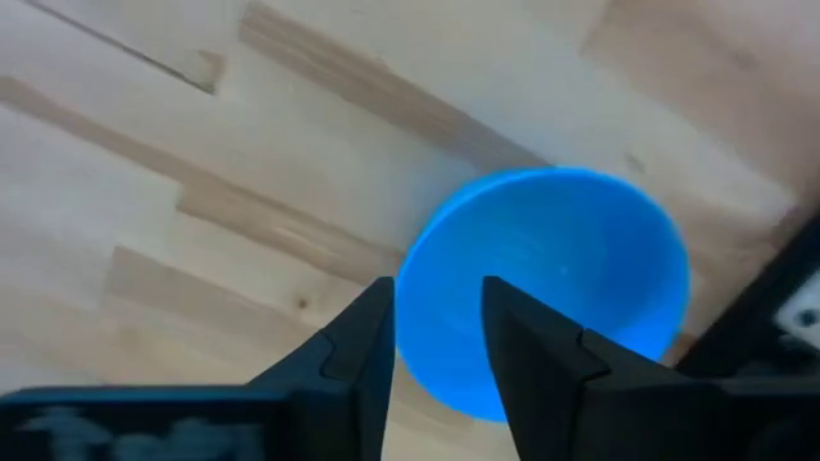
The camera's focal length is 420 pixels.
Q: Measure the sideways offset of the blue mini bowl at (549, 288) from the jaws. (Unit: centimeters)
A: 5.8 centimetres to the right
